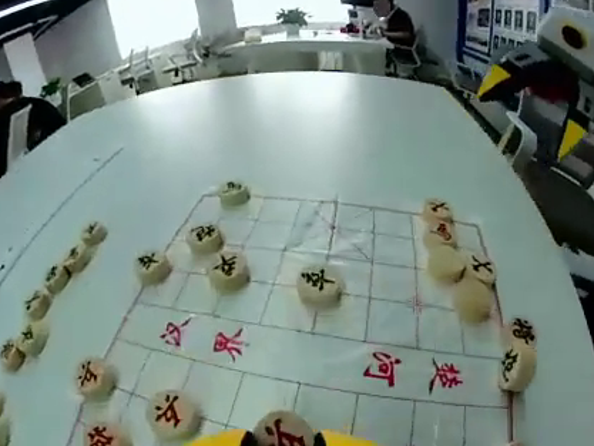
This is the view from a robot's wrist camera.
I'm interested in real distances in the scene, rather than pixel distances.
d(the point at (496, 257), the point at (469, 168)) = 5.7 inches.
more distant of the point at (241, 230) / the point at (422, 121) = The point at (422, 121).
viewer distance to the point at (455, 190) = 10.5 inches.
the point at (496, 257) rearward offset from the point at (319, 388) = 2.6 inches.
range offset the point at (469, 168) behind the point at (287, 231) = 3.1 inches.
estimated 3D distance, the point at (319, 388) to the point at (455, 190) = 9.1 inches.
